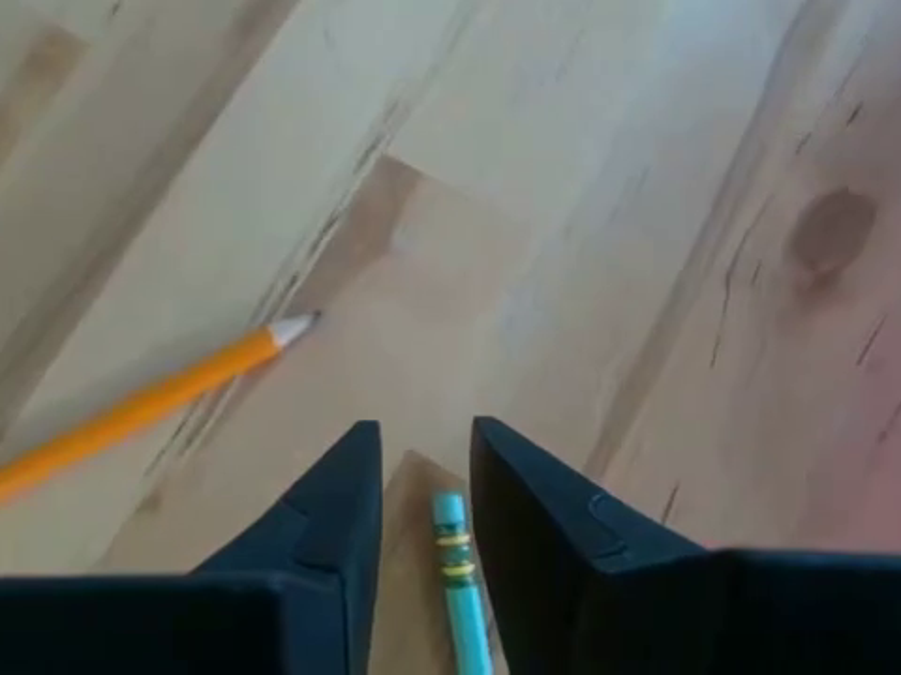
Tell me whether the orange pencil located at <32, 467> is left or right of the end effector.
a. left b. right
a
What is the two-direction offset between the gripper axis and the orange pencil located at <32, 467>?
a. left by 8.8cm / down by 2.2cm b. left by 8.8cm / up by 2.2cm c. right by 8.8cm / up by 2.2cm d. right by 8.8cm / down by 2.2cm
a
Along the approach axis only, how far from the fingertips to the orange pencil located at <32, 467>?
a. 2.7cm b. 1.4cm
a
